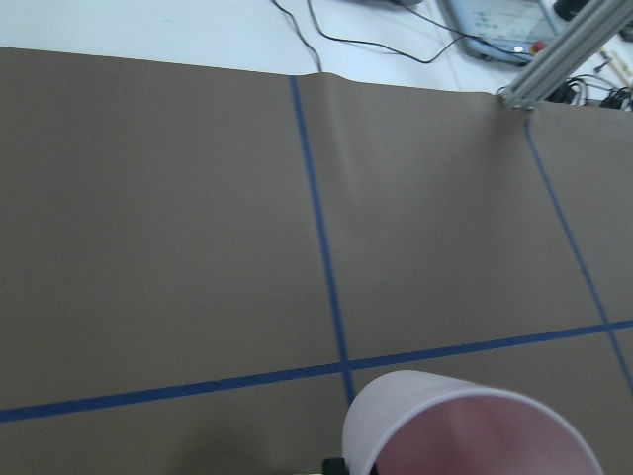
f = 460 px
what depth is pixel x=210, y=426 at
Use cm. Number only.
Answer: 41.4
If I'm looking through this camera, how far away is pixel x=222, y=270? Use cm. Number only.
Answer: 48.1
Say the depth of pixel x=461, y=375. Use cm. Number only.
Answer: 52.3
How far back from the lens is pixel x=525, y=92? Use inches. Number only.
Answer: 28.7
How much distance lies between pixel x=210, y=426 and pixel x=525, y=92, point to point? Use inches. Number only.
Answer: 26.2
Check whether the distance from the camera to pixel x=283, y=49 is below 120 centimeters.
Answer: yes
